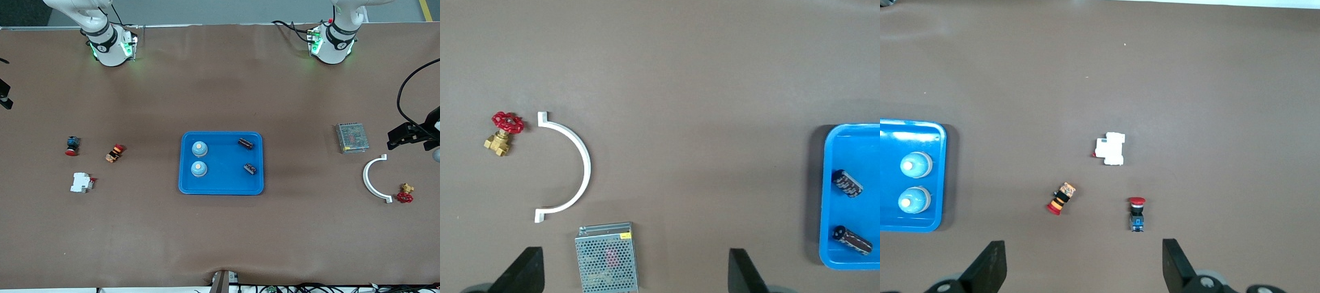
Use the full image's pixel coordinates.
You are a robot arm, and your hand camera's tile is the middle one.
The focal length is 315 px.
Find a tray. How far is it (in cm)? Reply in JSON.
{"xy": [825, 192], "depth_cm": 54.8}
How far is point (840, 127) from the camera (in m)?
0.536
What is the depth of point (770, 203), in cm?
58.1
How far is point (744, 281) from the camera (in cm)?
12.0
